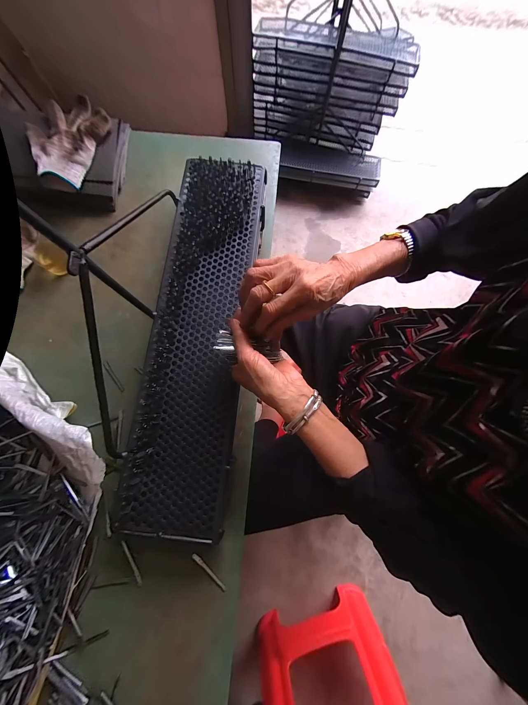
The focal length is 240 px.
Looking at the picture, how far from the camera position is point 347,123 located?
42.08 inches

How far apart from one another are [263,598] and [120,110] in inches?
91.14

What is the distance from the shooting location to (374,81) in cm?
90.8

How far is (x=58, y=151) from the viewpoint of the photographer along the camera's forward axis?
0.451m

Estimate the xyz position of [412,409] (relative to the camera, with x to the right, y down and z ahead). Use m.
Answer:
(0.178, 0.068, 0.286)

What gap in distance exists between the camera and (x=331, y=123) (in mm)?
1092

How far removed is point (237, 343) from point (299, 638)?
0.982m

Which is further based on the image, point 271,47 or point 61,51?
point 61,51

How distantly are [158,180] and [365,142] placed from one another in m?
1.129

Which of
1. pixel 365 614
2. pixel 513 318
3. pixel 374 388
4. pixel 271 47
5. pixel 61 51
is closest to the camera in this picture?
pixel 513 318

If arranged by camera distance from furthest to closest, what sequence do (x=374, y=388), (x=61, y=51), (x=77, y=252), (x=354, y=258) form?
(x=61, y=51), (x=374, y=388), (x=354, y=258), (x=77, y=252)

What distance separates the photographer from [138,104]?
4.056 ft

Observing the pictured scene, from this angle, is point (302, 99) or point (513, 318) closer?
point (513, 318)

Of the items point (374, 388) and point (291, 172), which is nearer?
point (374, 388)

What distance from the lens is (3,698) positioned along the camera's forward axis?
0.943 ft

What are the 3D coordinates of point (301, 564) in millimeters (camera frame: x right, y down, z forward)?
(138, 781, 884)

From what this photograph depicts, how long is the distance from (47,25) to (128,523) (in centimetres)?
177.7

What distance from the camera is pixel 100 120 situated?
460 mm

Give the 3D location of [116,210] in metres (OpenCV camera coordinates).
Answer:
(-0.304, -0.292, 0.493)

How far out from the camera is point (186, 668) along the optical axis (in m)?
0.340

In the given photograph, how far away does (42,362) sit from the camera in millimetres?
426

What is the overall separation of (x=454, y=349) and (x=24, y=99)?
4.592ft

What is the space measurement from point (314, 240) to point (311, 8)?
2.579 ft
